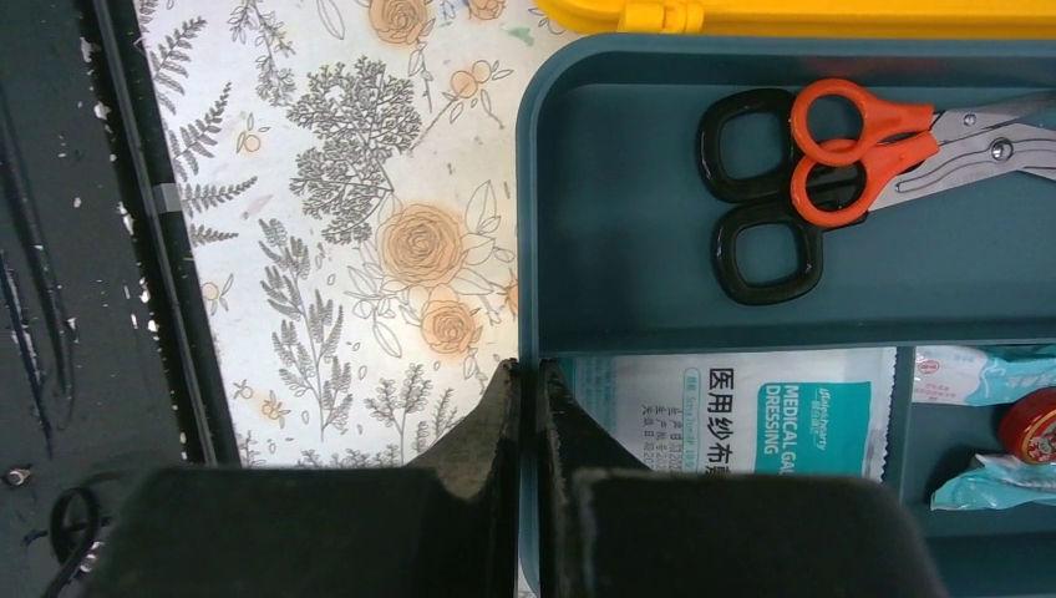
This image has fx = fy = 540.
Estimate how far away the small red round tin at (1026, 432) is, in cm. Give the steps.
Physical span ≈ 2.1 cm
Endpoints: (1026, 396), (1026, 462)
Apparent span = 462 − 396 = 66 px
Depth = focal length × physical span / apparent span = 540 × 2.1 / 66 = 17.2 cm
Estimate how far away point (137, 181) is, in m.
0.250
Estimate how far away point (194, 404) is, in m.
0.265
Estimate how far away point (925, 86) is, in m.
0.152
